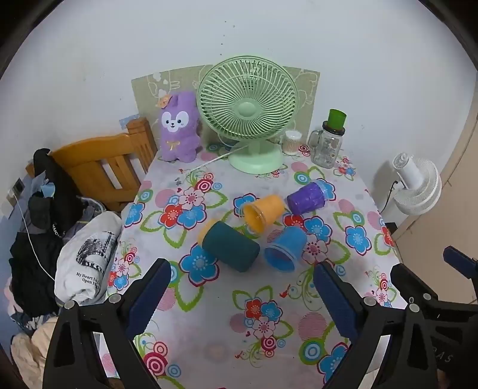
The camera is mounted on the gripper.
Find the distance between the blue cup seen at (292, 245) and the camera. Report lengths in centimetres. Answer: Around 31.5 cm.
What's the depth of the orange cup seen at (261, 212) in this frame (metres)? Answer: Depth: 0.351 m.
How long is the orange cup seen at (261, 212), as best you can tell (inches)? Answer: I'd put the orange cup seen at (261, 212) at 3.6 in.
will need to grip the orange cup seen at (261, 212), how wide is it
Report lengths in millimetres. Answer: Something like 58 mm.
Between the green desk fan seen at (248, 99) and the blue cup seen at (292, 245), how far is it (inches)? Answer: Best guess: 11.5 in.
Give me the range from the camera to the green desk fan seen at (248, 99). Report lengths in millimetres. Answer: Depth: 316 mm.
